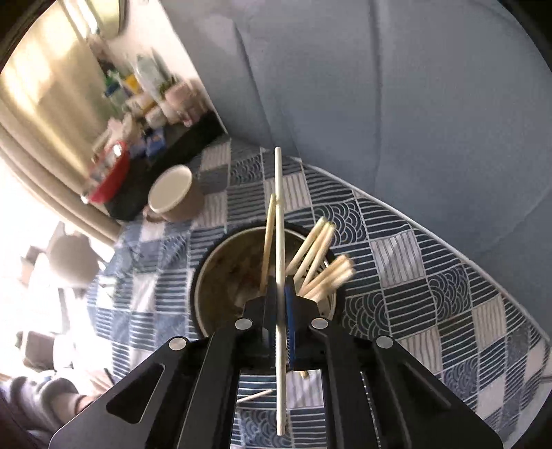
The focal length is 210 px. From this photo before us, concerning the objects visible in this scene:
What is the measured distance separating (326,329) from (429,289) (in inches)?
10.35

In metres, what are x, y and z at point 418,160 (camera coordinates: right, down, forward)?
(0.165, -0.080, 0.194)

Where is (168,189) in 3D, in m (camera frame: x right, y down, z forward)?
(-0.208, -0.080, 0.375)

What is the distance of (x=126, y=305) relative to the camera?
340 millimetres

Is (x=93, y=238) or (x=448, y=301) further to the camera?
(x=93, y=238)

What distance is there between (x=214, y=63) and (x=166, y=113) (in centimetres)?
24.4

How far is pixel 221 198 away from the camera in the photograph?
0.397 m

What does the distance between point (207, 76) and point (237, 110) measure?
104 mm

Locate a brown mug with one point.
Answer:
[173,197]

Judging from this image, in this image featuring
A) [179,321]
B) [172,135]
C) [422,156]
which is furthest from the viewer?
[172,135]

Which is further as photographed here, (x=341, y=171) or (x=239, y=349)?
(x=341, y=171)

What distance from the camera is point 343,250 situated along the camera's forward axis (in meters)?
0.298

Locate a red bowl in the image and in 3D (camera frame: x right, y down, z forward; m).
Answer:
(110, 173), at (-0.362, -0.125, 0.353)

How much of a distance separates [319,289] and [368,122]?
0.655ft

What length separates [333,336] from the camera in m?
0.070

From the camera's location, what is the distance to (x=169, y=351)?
0.061 m

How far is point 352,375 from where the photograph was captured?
51 millimetres

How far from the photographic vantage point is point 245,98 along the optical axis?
0.331 meters

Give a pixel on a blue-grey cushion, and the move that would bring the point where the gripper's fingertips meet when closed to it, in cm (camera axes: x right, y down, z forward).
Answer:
(414, 121), offset (13.9, -14.5, 3.0)

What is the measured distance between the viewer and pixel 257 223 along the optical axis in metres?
0.160
